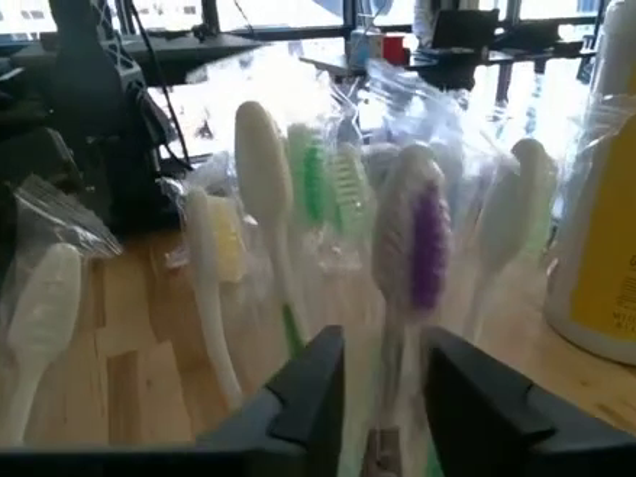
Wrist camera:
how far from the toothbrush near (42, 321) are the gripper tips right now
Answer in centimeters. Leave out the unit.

9.1

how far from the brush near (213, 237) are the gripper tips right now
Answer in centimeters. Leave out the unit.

7.1

